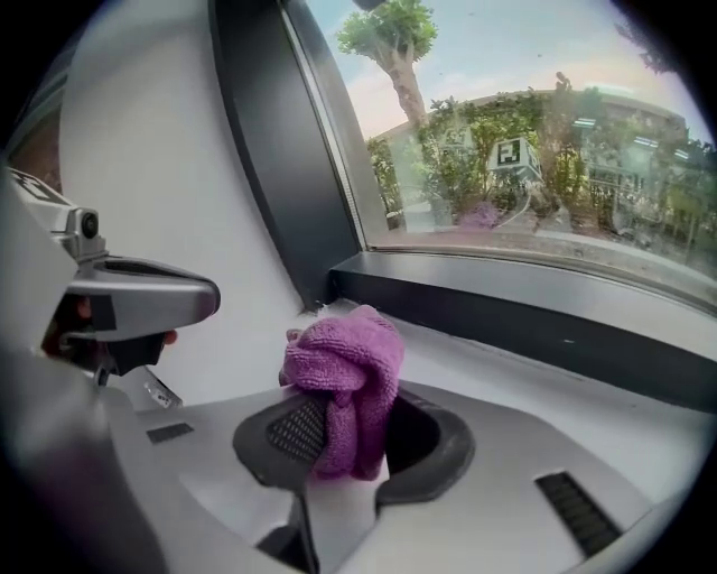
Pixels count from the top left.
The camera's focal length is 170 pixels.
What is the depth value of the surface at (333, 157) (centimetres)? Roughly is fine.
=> 20 cm.
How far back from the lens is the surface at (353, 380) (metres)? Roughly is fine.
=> 0.07 m.
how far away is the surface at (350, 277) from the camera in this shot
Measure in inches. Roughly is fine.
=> 9 in.
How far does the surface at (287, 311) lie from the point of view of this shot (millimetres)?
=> 257 mm.
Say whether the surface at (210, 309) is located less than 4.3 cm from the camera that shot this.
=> Nope.
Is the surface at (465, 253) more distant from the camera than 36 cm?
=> Nope.
